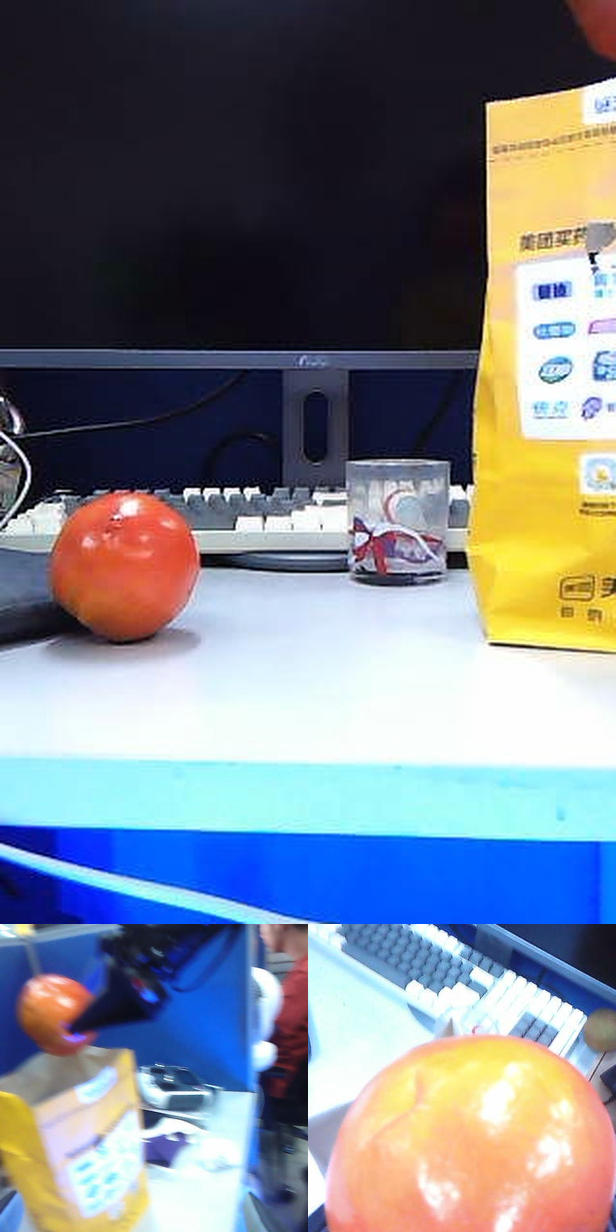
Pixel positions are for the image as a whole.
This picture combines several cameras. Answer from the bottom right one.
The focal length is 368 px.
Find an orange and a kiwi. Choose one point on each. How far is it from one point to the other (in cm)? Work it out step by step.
Orange: pixel (473, 1140), depth ~ 7.9 cm
Kiwi: pixel (603, 1029), depth ~ 54.4 cm
Difference in the image plane ~ 15.6 cm
Depth difference = 54.4 - 7.9 = 46.5 cm
Straight-line distance = sqrt(difference in the image plane**2 + depth difference**2) = sqrt(15.6**2 + 46.5**2) = 49.0 cm
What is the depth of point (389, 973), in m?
0.549
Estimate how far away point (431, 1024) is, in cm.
55.0
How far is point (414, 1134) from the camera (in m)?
0.080
